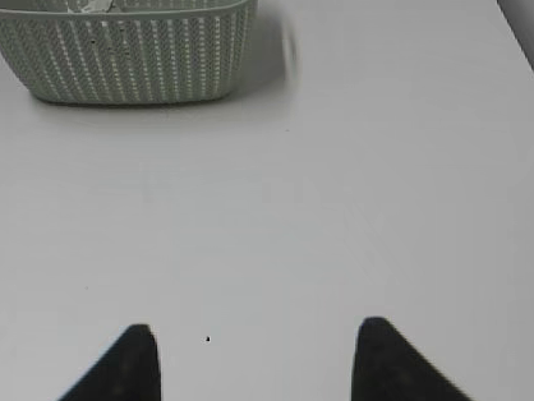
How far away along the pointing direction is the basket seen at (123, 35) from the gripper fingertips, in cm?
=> I'd say 35.6 cm.
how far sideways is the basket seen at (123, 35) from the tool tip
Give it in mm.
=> Roughly 87 mm to the left for the basket seen at (123, 35).
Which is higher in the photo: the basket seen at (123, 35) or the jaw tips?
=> In the photo, the basket seen at (123, 35) appears higher than the jaw tips.
